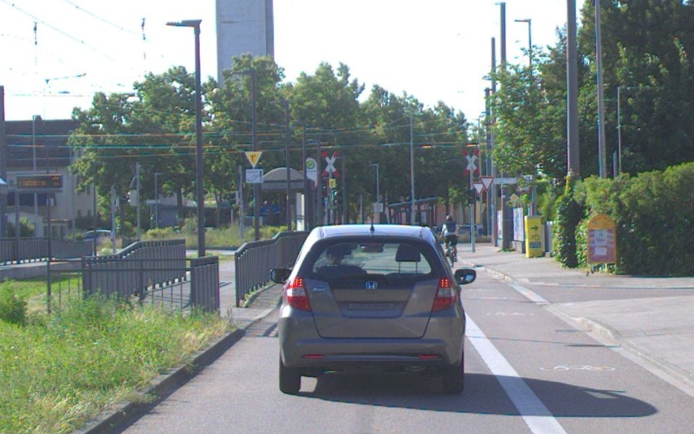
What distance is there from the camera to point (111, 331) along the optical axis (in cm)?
2265

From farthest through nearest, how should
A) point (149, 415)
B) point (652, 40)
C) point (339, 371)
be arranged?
point (652, 40), point (339, 371), point (149, 415)

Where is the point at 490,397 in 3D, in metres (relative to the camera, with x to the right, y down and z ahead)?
(1.25, 1.55, 20.31)

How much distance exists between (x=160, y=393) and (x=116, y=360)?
1462 mm

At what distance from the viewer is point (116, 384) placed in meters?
19.9

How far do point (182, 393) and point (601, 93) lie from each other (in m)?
52.2

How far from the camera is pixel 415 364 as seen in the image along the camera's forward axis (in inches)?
790

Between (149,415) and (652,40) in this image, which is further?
(652,40)

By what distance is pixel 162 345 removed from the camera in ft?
74.5

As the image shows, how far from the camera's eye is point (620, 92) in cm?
7141

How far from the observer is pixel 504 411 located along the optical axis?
63.2 ft

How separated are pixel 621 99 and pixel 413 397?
171 ft

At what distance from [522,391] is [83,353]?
4037 millimetres

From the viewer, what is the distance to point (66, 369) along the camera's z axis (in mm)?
19680

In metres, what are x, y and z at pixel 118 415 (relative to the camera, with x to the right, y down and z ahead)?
(-1.68, 1.46, 17.37)

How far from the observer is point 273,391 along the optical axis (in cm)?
2096

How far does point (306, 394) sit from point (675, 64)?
172 feet

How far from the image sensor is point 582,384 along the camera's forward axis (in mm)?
22112

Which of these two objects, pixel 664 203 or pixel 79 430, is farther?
pixel 664 203

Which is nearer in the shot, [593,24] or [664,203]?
[664,203]

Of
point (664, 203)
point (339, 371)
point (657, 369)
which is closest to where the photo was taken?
point (339, 371)

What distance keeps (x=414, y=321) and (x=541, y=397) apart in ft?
4.88

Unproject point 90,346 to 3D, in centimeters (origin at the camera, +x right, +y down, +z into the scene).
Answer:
(-237, 119, 2174)
